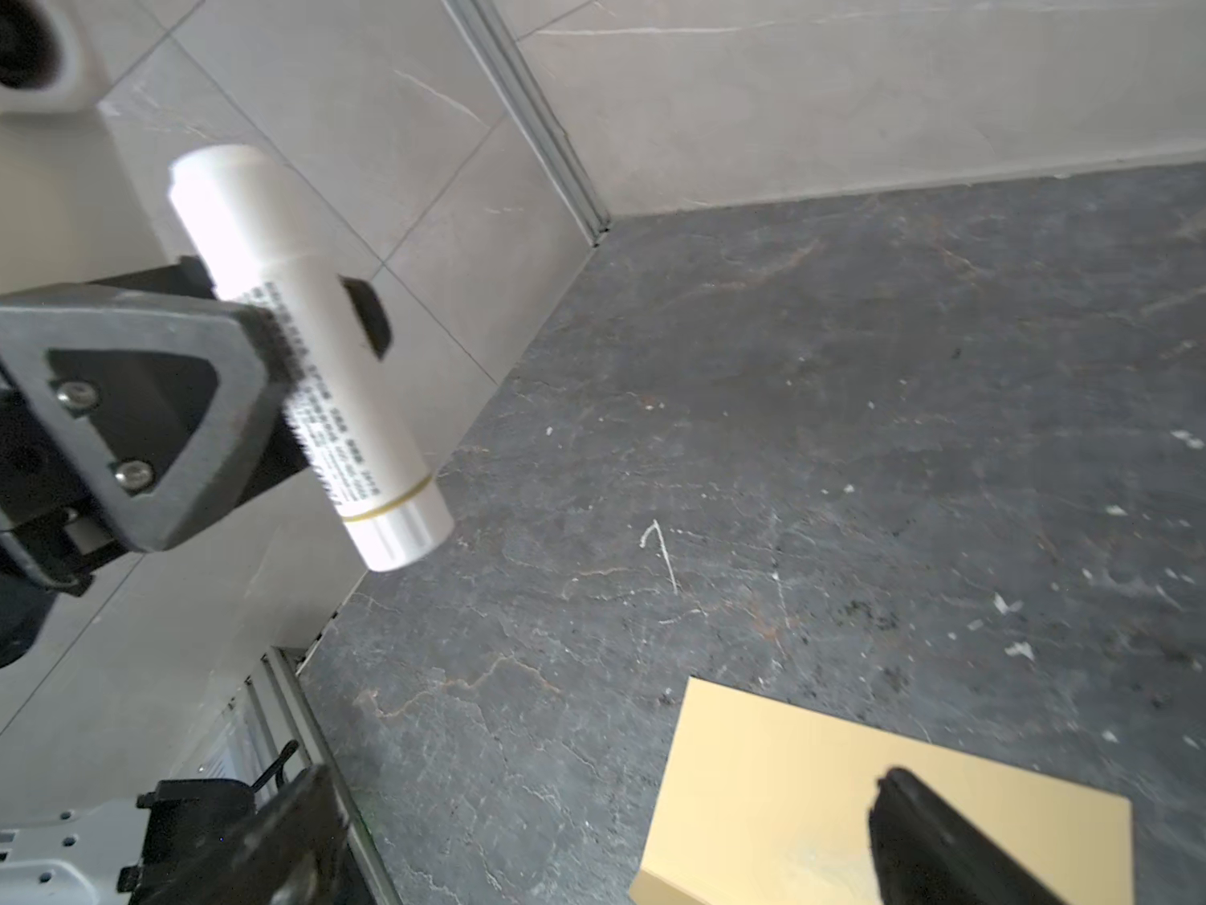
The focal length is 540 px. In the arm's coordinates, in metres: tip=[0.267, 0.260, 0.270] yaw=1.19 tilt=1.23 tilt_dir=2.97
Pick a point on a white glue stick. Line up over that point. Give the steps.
White glue stick: at (233, 189)
Where the gripper would land: (863, 904)
Gap right in the picture ≈ -0.037 m
Gap up in the picture ≈ 0.093 m
Picture right, in the arm's axes = (cos(yaw), sin(yaw)) = (cos(1.19), sin(1.19)) = (0.372, 0.928)
Picture up, in the arm's axes = (-sin(yaw), cos(yaw)) = (-0.928, 0.372)
Move = gap right * picture right + gap up * picture up = -0.037 * (0.372, 0.928) + 0.093 * (-0.928, 0.372) = (-0.100, 0.000) m
New position = tip + move = (0.267, 0.260) + (-0.100, 0.000) = (0.167, 0.260) m
Distance to move = sqrt((-0.100)^2 + 0.000^2) = 0.100 m
Lined up before moving (within 0.02 m)? 0.100 >= 0.02, so no
